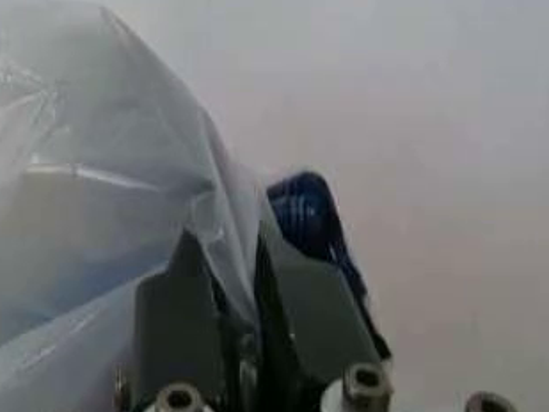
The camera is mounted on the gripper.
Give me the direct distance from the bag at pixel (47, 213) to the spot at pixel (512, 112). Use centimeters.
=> 30.1 centimeters
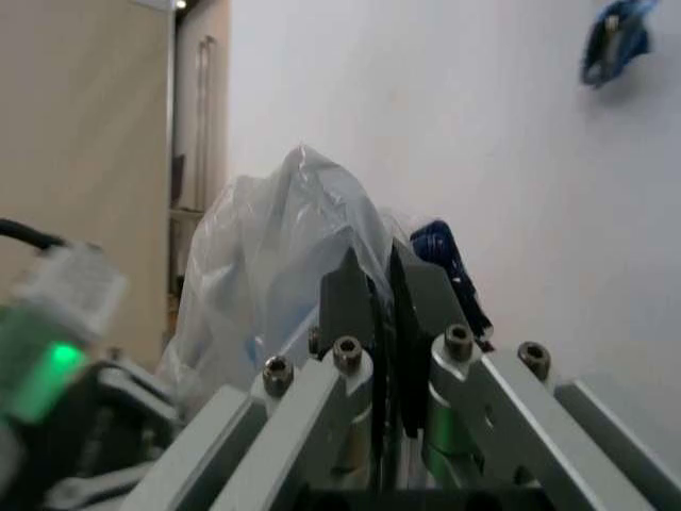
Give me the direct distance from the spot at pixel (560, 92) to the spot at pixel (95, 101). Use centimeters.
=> 203.2 centimeters
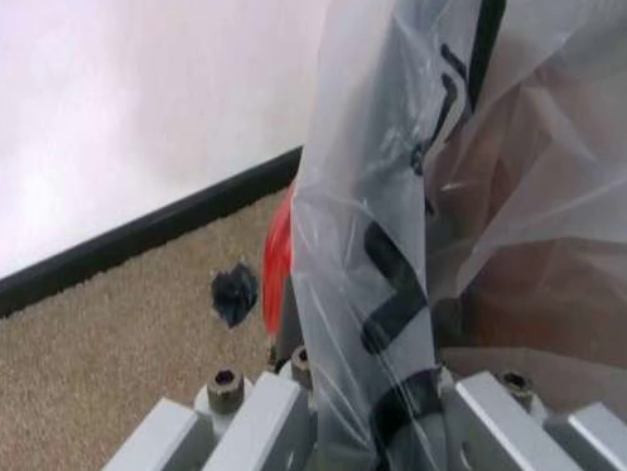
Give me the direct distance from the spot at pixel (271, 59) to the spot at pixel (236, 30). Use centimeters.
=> 5.2 centimeters
